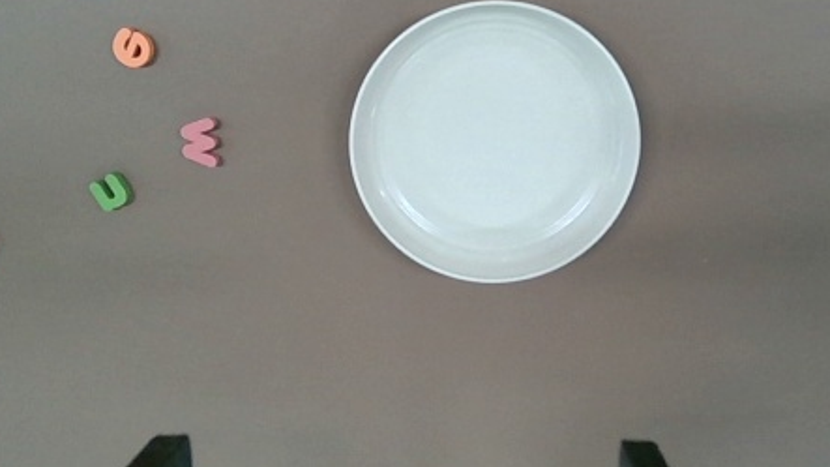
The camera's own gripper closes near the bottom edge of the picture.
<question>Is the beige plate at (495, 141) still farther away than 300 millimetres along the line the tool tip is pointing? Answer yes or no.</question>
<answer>Yes</answer>
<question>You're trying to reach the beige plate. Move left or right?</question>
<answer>Right</answer>
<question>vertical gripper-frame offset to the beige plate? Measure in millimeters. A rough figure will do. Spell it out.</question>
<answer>Up: fifty-four millimetres</answer>
